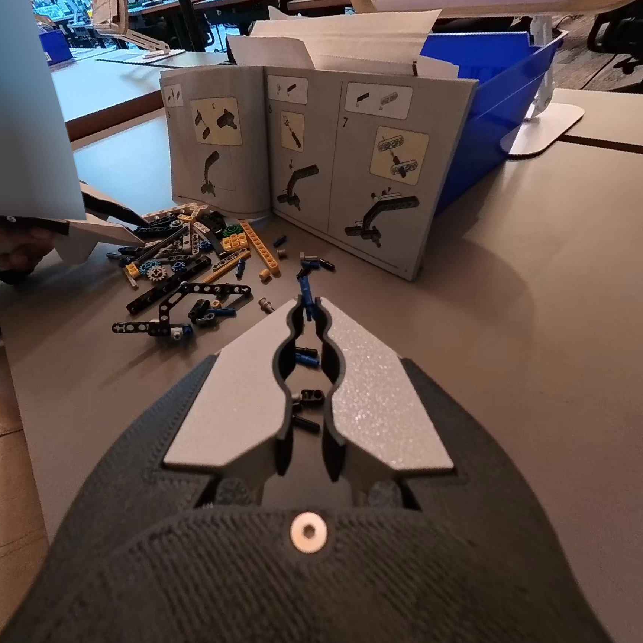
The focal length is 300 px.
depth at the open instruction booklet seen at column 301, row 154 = 11 in.
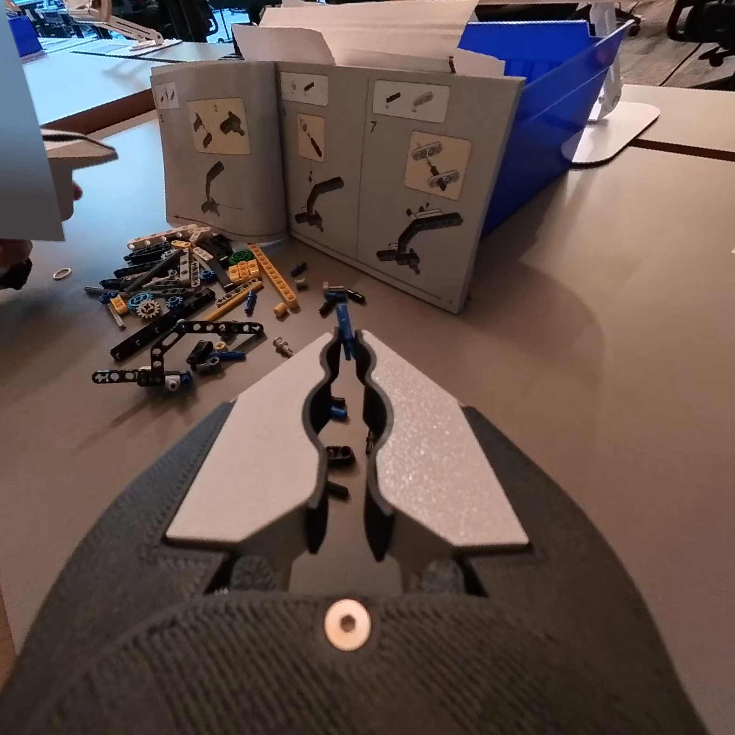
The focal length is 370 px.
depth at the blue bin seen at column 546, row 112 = 10 in.
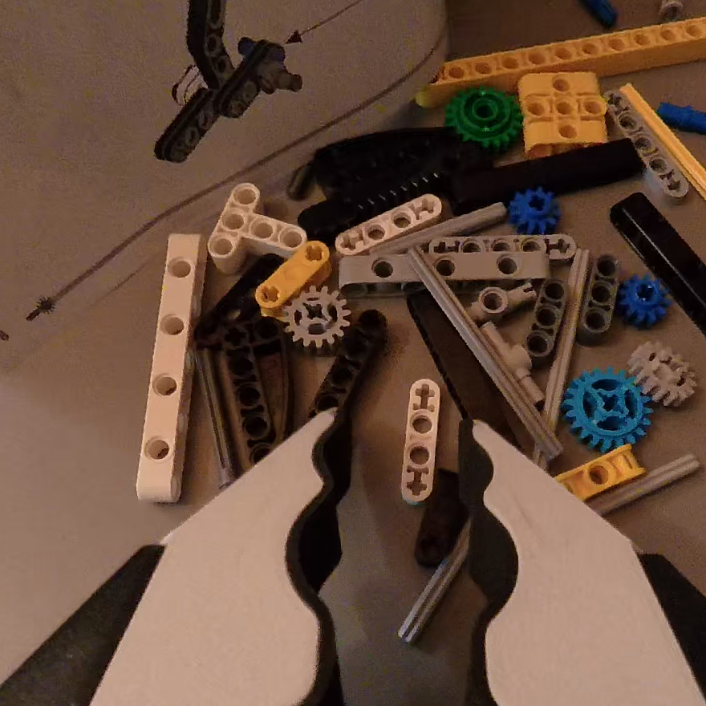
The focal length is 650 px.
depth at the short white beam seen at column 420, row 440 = 6 in.
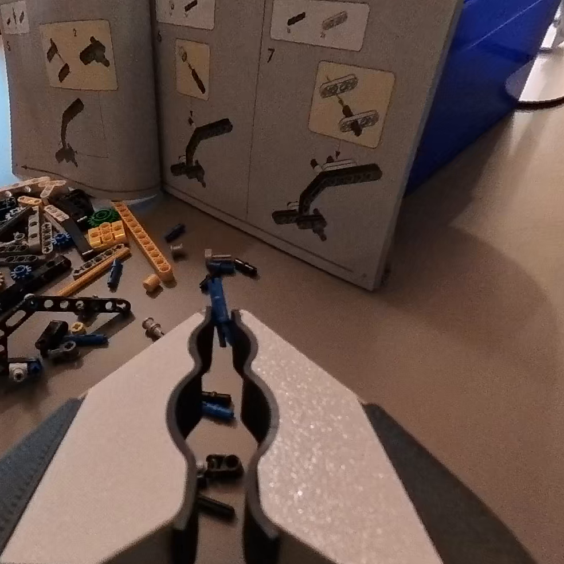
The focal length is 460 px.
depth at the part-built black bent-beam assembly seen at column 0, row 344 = 9 in.
